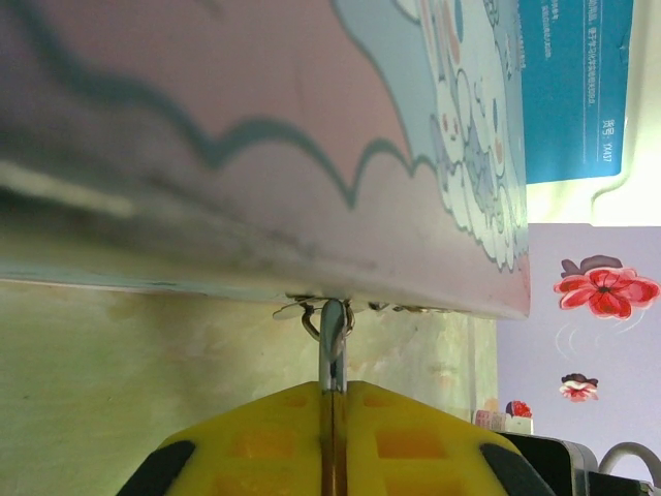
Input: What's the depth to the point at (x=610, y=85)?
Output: Roughly 198 millimetres
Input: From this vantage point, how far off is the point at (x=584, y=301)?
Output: Roughly 565 millimetres
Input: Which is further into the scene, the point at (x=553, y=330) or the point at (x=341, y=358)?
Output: The point at (x=553, y=330)
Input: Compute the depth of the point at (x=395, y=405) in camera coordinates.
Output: Roughly 75 millimetres
